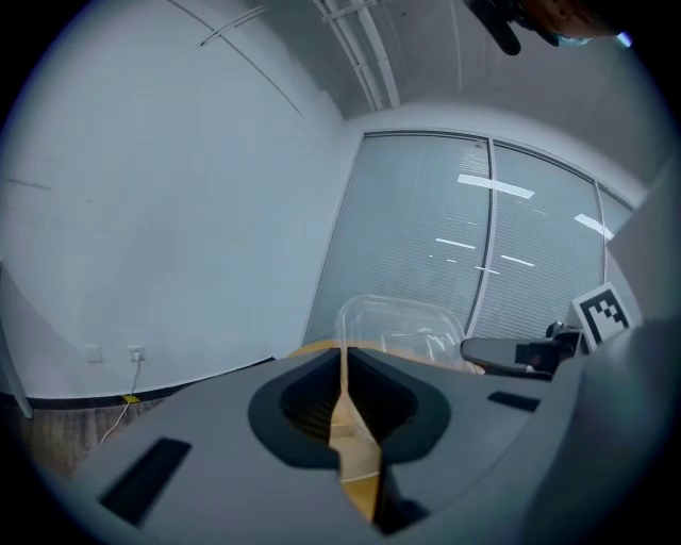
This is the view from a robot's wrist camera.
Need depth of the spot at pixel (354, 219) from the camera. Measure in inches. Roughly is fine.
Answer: 44 in.
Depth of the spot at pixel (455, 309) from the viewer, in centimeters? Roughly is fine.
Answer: 79 cm.
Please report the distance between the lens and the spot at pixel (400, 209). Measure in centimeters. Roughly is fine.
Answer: 99 cm.
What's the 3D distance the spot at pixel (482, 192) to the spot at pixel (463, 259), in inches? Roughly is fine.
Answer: 19 in.
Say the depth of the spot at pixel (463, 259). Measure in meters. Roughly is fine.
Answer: 0.80 m.
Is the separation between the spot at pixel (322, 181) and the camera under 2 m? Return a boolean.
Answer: True
